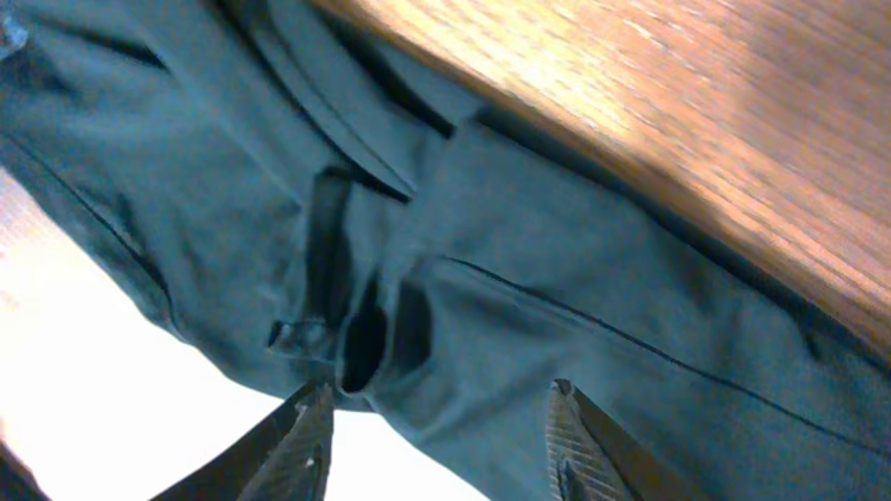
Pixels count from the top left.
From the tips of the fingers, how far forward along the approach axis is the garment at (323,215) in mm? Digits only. 116
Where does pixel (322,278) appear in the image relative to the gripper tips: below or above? above
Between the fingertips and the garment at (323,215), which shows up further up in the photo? the garment at (323,215)
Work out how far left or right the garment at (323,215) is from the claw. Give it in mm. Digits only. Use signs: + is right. -53
